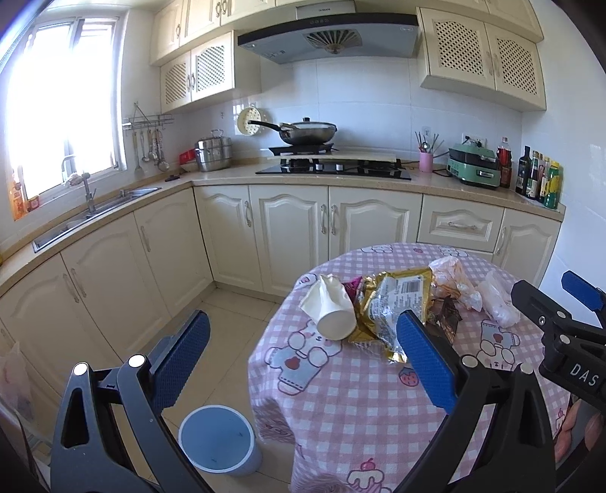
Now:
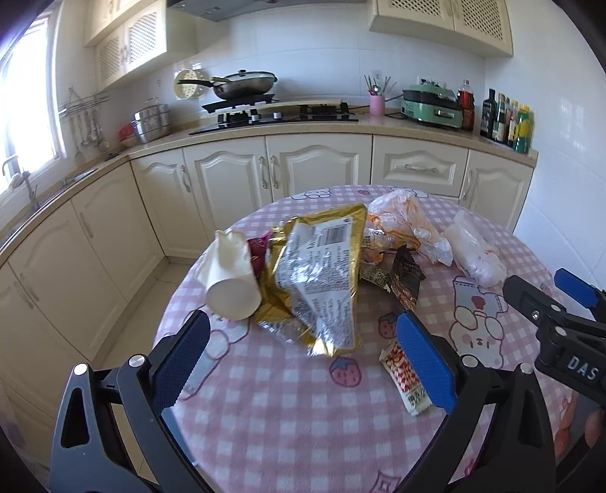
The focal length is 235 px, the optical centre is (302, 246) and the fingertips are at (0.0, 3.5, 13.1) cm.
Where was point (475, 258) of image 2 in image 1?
[498, 306]
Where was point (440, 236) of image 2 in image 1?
[474, 290]
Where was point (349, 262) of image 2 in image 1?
[422, 304]
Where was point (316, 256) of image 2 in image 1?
[400, 299]
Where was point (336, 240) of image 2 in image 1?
[413, 290]
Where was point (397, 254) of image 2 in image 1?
[444, 301]
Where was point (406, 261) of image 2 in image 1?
[450, 307]
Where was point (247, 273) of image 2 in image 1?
[350, 308]
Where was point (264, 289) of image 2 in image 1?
[356, 320]
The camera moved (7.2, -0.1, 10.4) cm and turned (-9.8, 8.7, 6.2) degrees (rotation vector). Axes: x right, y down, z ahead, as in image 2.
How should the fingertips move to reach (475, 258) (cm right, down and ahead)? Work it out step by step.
Match in image 1: (498, 306)
Lens distortion: too large to triangulate
Depth ~ 23.1 cm
Right of the camera ~ 21.3 cm
Down from the camera ~ 1.4 cm
From the fingertips = (right, down, depth) - fingertips = (21.3, 1.4, 23.1) - (0.0, 3.5, 13.1) = (21.3, -2.1, 10.0) cm
Between the fingers? no
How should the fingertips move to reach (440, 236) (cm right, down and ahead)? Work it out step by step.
Match in image 1: (474, 290)
Lens distortion: too large to triangulate
Depth ~ 25.8 cm
Right of the camera ~ 17.3 cm
Down from the camera ~ -1.3 cm
From the fingertips = (right, down, depth) - fingertips = (17.3, -1.3, 25.8) - (0.0, 3.5, 13.1) = (17.3, -4.8, 12.7) cm
Between the fingers? no
